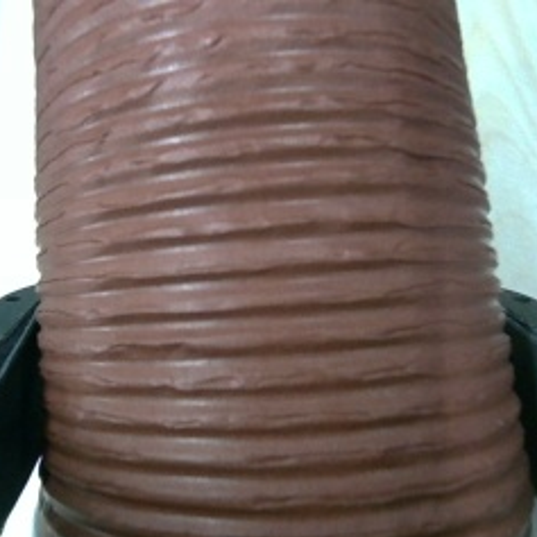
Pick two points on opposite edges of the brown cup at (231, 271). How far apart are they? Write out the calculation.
Real size: about 6.4 cm
Edges: (42, 274), (493, 269)
Size in the image = sqrt((493 - 42)^2 + (274 - 269)^2) = 451 px
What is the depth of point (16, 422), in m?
0.072
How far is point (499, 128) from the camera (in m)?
0.172
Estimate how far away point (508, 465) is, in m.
0.061
